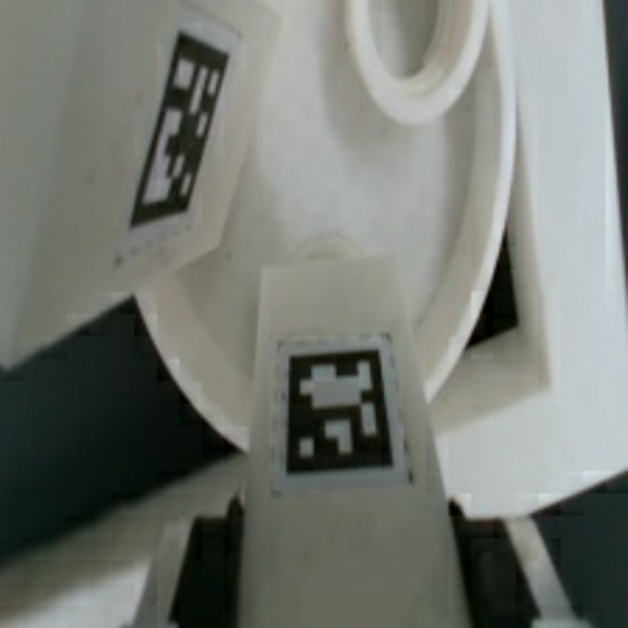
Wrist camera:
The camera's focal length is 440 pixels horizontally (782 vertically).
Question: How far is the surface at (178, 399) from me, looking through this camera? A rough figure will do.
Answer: ~17 cm

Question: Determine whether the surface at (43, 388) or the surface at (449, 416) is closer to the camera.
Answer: The surface at (449, 416)

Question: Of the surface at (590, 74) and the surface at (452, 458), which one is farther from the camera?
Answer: The surface at (452, 458)

